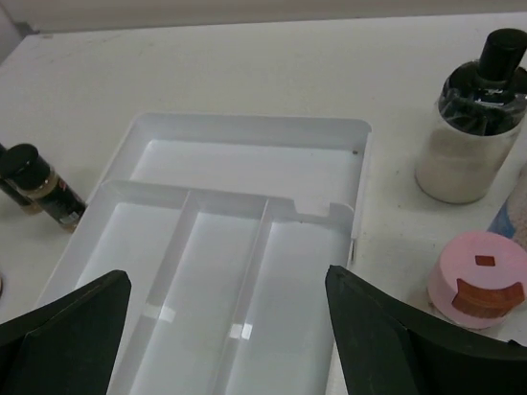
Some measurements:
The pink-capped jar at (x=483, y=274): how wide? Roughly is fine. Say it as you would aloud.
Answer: Five centimetres.
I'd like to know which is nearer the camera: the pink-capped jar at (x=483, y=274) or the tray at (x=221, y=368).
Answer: The pink-capped jar.
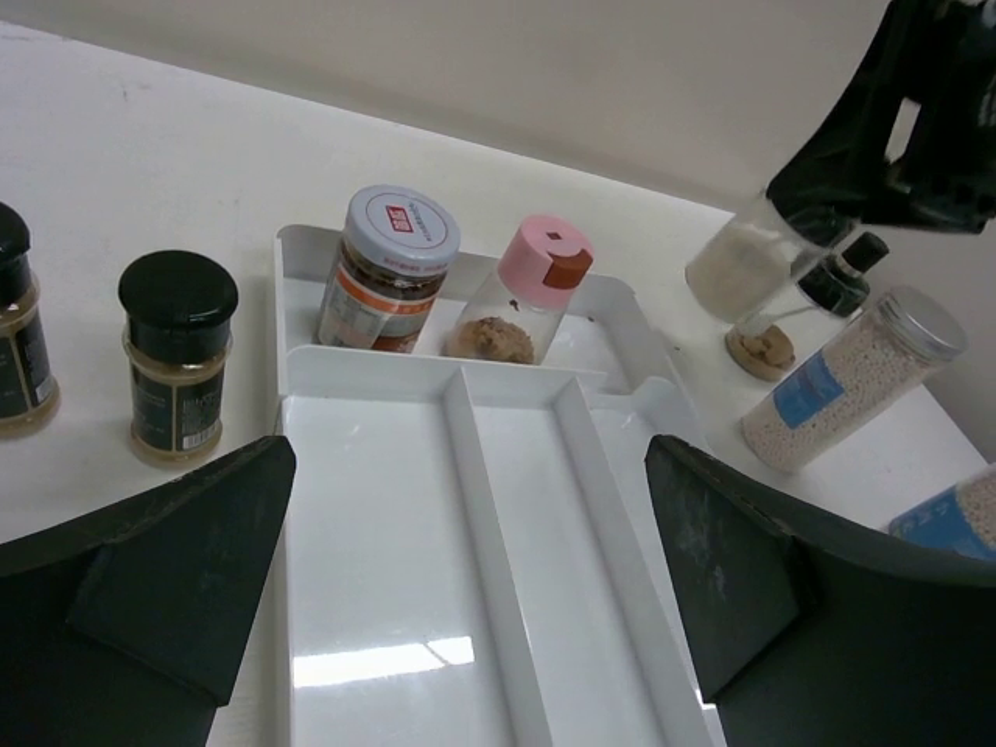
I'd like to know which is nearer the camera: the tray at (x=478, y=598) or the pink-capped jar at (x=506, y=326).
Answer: The tray.
